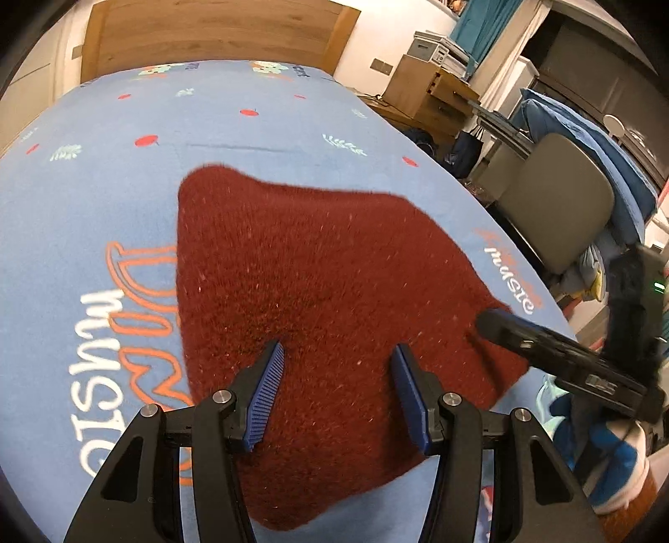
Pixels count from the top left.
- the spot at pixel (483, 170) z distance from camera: 1411 millimetres
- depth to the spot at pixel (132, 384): 113 millimetres
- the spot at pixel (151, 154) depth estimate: 267 millimetres
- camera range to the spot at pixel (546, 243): 695 millimetres
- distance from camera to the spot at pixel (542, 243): 707 millimetres
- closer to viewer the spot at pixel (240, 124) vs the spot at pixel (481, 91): The spot at pixel (240, 124)
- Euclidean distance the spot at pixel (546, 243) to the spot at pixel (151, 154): 1115 millimetres
